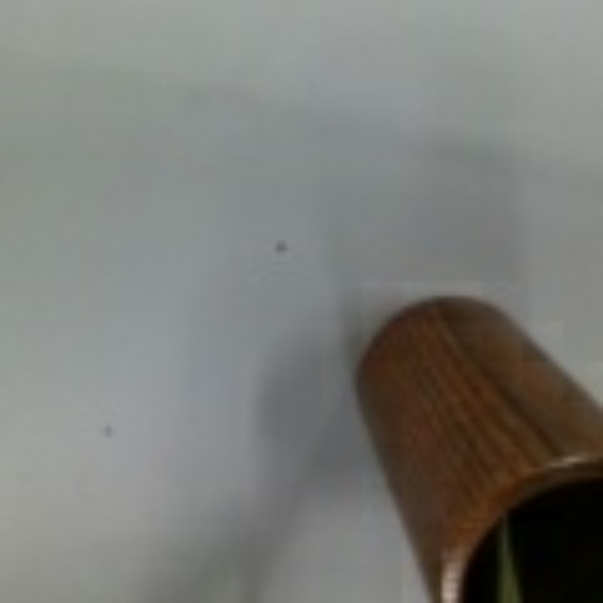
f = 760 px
The camera depth at the surface at column 324, row 178 is 34 cm.
In this image, the depth of the surface at column 505, row 253 is roughly 36 cm.
The distance of the surface at column 27, row 263 from the surface at column 148, row 314 is about 5 cm.
The surface at column 193, row 47 appears at a camera distance of 31 cm.
